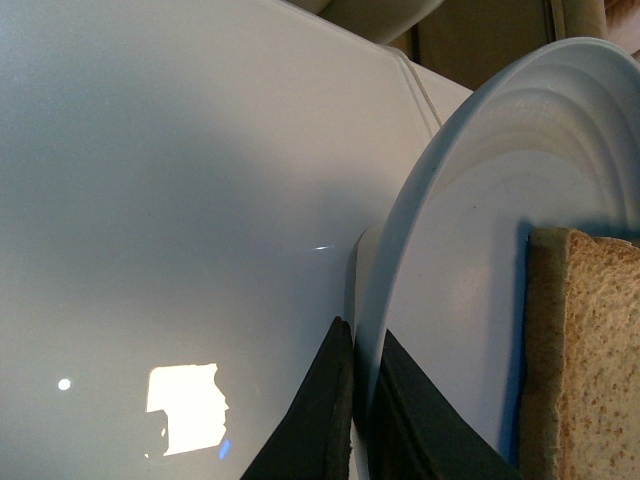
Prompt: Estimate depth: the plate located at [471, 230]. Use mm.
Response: 131

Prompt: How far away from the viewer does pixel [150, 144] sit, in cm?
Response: 36.3

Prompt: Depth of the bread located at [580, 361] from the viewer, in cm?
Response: 13.6

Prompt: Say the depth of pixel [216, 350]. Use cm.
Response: 36.9

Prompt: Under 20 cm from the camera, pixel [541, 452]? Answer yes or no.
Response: Yes

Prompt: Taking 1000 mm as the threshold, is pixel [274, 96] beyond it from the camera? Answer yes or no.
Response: No

